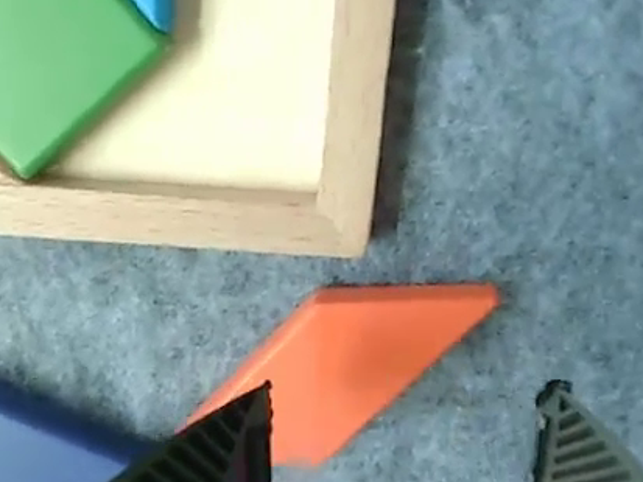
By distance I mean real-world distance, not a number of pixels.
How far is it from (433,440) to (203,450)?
0.207 feet

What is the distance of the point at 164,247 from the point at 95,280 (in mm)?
16

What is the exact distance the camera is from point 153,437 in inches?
5.98

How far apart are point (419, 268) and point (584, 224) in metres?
0.031

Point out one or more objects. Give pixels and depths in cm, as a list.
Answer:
- green square (14, 34): 11.5 cm
- carpet (623, 128): 12.6 cm
- orange parallelogram (351, 358): 13.3 cm
- dark blue triangle (8, 448): 14.2 cm
- wooden tray (358, 67): 11.8 cm

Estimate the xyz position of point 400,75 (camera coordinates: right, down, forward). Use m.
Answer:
(0.014, -0.029, 0.124)

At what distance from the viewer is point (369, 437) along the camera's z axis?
0.150 metres

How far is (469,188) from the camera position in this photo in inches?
5.15

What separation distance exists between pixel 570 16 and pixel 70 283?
105 mm

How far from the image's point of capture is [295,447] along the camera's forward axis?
0.141 metres

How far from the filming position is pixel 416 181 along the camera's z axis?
0.131m

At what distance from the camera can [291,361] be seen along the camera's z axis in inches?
5.26

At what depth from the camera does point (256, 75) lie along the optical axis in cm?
12.3

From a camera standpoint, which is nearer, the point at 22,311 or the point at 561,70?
the point at 561,70

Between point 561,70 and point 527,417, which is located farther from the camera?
point 527,417

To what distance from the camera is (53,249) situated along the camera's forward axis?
138 mm

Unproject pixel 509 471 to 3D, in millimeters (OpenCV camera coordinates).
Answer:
(41, 50, 151)
